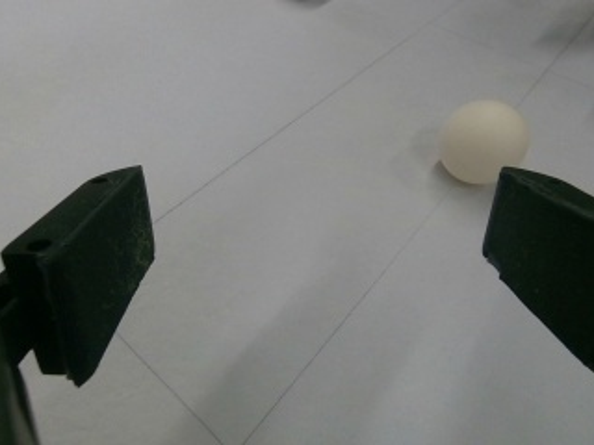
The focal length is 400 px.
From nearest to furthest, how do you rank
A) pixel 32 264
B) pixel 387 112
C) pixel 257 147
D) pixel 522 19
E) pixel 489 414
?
pixel 32 264 < pixel 489 414 < pixel 257 147 < pixel 387 112 < pixel 522 19

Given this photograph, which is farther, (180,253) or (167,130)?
(167,130)

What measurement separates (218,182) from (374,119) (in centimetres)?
10.0

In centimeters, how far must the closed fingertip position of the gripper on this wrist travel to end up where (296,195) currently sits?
8.6

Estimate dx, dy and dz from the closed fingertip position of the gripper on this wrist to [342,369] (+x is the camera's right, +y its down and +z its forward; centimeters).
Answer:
(1.3, 5.7, 3.5)

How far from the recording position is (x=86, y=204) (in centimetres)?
7.7

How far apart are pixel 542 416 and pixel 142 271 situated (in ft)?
0.458

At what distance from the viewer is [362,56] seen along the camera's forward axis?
0.906ft

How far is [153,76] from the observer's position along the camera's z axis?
0.246m

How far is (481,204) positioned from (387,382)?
0.341 feet

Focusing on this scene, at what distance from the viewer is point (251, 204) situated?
0.616 feet

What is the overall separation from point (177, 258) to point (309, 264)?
5.5 centimetres

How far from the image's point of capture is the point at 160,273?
16.2 cm

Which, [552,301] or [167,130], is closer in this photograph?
[552,301]

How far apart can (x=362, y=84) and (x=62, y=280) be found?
229mm

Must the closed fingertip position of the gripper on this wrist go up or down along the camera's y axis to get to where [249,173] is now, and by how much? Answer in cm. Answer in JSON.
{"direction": "up", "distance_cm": 2.0}

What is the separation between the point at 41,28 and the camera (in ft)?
0.902

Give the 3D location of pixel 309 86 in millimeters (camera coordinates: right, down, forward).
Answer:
(7, -85, 250)

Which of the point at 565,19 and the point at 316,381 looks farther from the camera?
the point at 565,19

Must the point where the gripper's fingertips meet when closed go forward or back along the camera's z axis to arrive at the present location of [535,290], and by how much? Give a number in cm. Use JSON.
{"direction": "back", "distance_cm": 2.3}

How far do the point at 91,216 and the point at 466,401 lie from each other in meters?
0.133

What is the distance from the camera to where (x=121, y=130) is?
0.214 metres

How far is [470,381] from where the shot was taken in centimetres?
14.3

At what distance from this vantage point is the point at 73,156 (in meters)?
0.200

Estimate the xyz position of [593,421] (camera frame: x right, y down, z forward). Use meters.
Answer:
(0.101, 0.068, 0.138)

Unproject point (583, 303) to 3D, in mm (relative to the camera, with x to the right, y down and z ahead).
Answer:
(52, 15, 73)

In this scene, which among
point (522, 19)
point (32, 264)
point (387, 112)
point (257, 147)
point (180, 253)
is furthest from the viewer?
point (522, 19)
